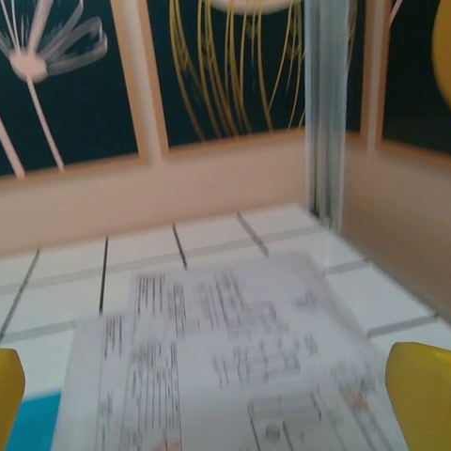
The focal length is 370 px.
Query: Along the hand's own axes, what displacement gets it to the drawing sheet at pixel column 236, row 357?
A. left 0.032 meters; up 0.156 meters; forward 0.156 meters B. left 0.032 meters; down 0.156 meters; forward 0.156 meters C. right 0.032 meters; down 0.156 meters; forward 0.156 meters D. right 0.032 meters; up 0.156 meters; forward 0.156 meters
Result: C. right 0.032 meters; down 0.156 meters; forward 0.156 meters
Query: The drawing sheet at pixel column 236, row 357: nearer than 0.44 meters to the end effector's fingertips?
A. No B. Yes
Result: B. Yes
